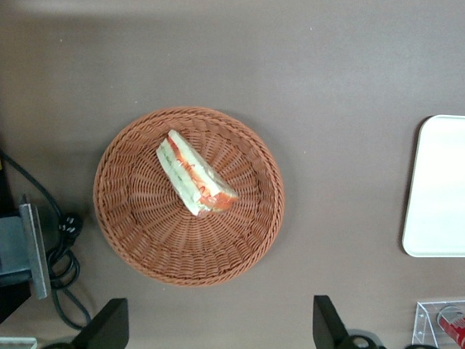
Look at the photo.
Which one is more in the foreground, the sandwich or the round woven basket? The sandwich is nearer.
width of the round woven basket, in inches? Just about 11.5 inches.
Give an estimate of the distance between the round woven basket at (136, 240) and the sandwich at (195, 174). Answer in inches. 6.9 inches
